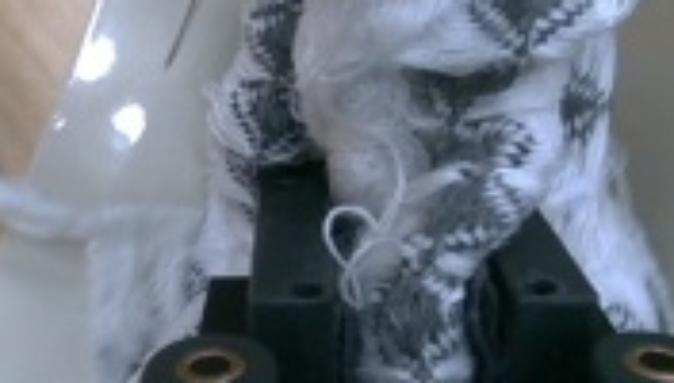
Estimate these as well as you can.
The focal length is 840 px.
Prompt: At what distance from the camera does the frayed black-and-white woven cloth @ <442, 97> appear? Measure in centimetres.
Response: About 8.4 centimeters from the camera.

Prompt: Quick one: depth of the spot at pixel <599, 239>? Measure in centimetres.
Response: About 9.2 centimeters from the camera.

Prompt: In the actual world, the frayed black-and-white woven cloth @ <442, 97> is how far from the spot at pixel <124, 166>? Measure in centimetres.
Response: It comes to 6.0 centimeters.

Prompt: camera to the spot at pixel <384, 139> distance pls
Measure in centimetres.
Response: Maybe 8.5 centimeters.

Prompt: Depth of the spot at pixel <488, 292> from the viewer? Measure in centimetres.
Response: It's 8.1 centimeters away.

Prompt: Is the spot at pixel <488, 323> at less than 10 centimeters from the camera? (yes/no)
Response: Yes.

